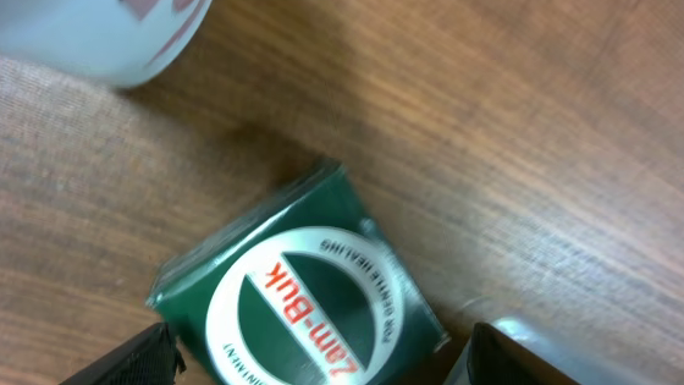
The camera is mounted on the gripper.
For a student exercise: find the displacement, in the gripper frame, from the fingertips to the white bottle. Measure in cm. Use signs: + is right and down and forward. (-3.7, -6.7, 0.3)
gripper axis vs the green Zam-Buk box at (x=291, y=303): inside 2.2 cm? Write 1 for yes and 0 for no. 1
